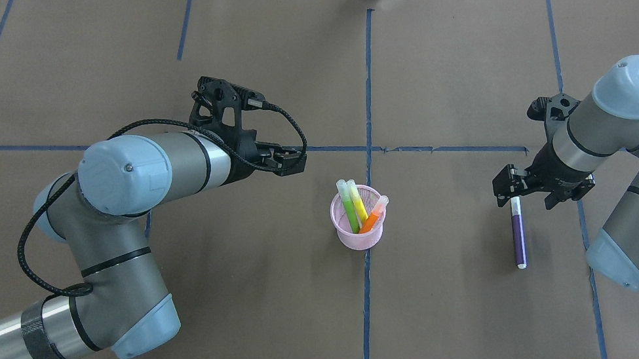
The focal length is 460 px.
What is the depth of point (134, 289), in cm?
51.2
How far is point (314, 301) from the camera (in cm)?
79.1
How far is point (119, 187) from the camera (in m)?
0.44
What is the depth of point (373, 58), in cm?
97.5
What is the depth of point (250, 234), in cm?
83.3
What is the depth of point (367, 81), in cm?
95.0
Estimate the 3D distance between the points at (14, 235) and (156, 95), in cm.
36.0
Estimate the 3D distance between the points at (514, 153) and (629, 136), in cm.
36.5
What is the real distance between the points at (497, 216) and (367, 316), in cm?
30.3
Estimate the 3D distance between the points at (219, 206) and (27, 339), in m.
0.41
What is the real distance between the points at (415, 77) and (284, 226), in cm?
41.3
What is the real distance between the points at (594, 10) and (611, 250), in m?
0.71
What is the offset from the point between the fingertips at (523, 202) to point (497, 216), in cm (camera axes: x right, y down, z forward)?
-2.8, 2.6, 6.2
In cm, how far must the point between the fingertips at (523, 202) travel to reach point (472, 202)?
9.9
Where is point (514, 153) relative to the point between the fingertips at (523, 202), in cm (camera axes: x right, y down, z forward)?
1.5, -9.6, 10.5
